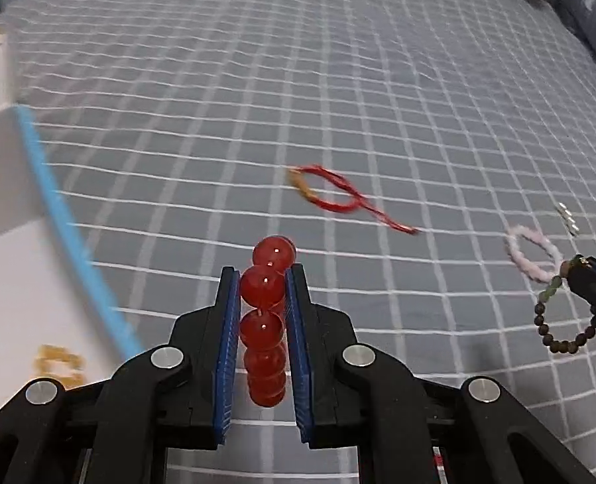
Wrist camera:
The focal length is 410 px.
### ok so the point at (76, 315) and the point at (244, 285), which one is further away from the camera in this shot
point at (76, 315)

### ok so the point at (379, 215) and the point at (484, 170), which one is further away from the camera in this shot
point at (484, 170)

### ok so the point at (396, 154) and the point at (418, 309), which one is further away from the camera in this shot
point at (396, 154)

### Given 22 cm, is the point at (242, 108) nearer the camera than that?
no

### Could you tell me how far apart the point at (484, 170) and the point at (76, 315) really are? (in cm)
46.9

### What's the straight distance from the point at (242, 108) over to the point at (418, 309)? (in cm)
31.4

